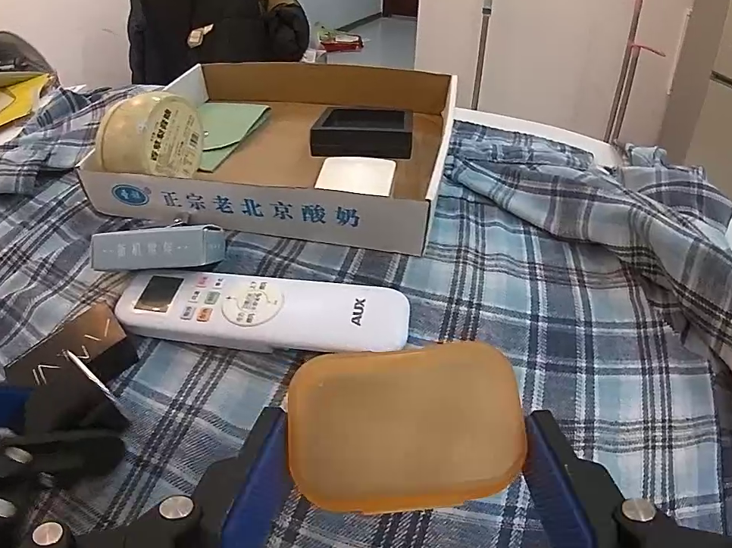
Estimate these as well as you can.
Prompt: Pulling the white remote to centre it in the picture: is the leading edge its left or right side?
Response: right

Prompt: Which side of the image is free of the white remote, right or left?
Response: right

